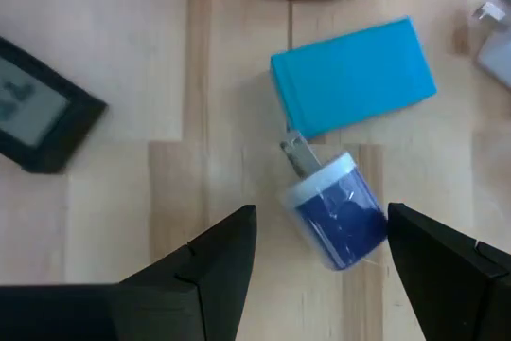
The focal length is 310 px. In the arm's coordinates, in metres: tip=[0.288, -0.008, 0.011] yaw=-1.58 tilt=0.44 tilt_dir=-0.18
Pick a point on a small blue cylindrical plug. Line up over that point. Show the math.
Small blue cylindrical plug: at (336, 213)
Going straight down, the gripper lands at: (327, 221)
Gap right in the image ≈ 0.003 m
Gap up in the image ≈ 0.003 m
Image right, in the arm's axes = (cos(yaw), sin(yaw)) = (cos(-1.58), sin(-1.58)) = (-0.009, -1.000)
Image up, in the arm's axes = (-sin(yaw), cos(yaw)) = (1.000, -0.009)
Move = gap right × image right + gap up × image up = 0.003 × (-0.009, -1.000) + 0.003 × (1.000, -0.009) = (0.003, -0.003) m
Target = tip + move = (0.288, -0.008) + (0.003, -0.003) = (0.291, -0.011) m
Distance to move = √(0.003² + (-0.003)²) = 0.004 m
Lined up before moving (within 0.02 m)? 0.004 < 0.02, so yes
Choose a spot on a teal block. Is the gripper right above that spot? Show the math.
Teal block: at (353, 73)
Going straight down, the gripper lands at: (327, 221)
Gap right in the image ≈ 0.013 m
Gap up in the image ≈ 0.060 m
Image right, in the arm's axes = (cos(yaw), sin(yaw)) = (cos(-1.58), sin(-1.58)) = (-0.009, -1.000)
Image up, in the arm's axes = (-sin(yaw), cos(yaw)) = (1.000, -0.009)
Move = gap right × image right + gap up × image up = 0.013 × (-0.009, -1.000) + 0.060 × (1.000, -0.009) = (0.060, -0.014) m
Target = tip + move = (0.288, -0.008) + (0.060, -0.014) = (0.348, -0.022) m
Distance to move = √(0.060² + (-0.014)²) = 0.062 m
Lined up (within 0.02 m)? 0.062 ≥ 0.02, so no
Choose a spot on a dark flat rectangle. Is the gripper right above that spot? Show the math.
Dark flat rectangle: at (41, 107)
Going straight down, the gripper lands at: (327, 221)
Gap right in the image ≈ -0.107 m
Gap up in the image ≈ 0.042 m
Image right, in the arm's axes = (cos(yaw), sin(yaw)) = (cos(-1.58), sin(-1.58)) = (-0.009, -1.000)
Image up, in the arm's axes = (-sin(yaw), cos(yaw)) = (1.000, -0.009)
Move = gap right × image right + gap up × image up = -0.107 × (-0.009, -1.000) + 0.042 × (1.000, -0.009) = (0.043, 0.107) m
Target = tip + move = (0.288, -0.008) + (0.043, 0.107) = (0.331, 0.099) m
Distance to move = √(0.043² + 0.107²) = 0.115 m
Lined up (within 0.02 m)? 0.115 ≥ 0.02, so no
